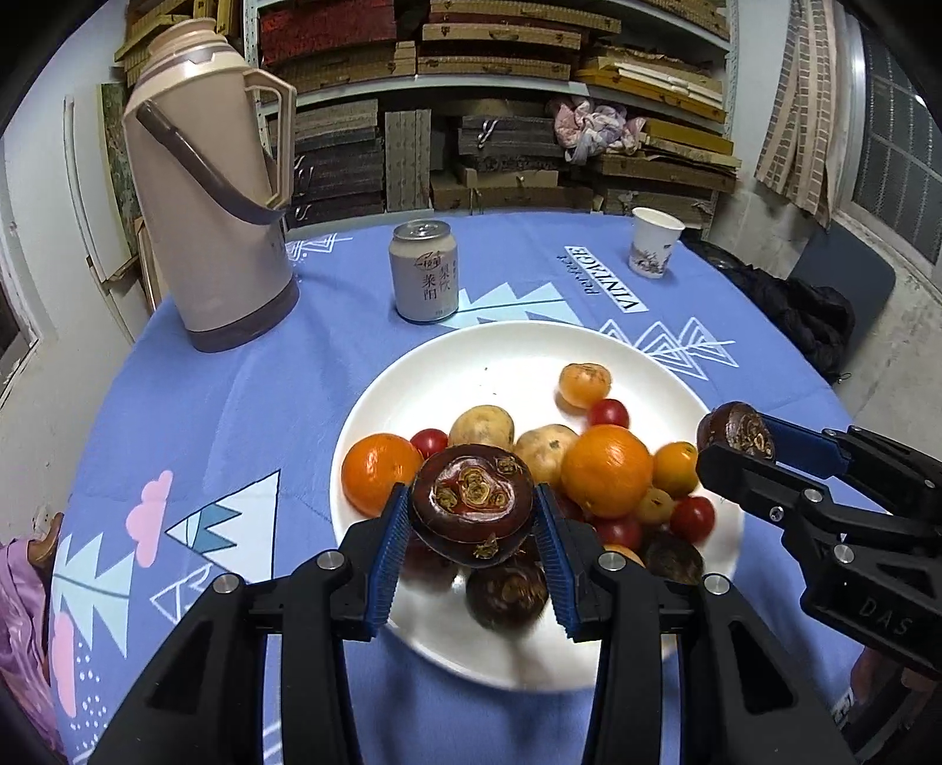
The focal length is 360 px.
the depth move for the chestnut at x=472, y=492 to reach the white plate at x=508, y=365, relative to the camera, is farther
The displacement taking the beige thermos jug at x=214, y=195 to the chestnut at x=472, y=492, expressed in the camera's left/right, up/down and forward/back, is 0.227 metres right, 0.209 metres down and 0.110 metres back.
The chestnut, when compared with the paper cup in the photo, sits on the left.
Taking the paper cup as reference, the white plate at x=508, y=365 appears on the left side in the photo.
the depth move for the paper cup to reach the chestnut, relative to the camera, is closer
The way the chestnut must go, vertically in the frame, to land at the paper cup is up.
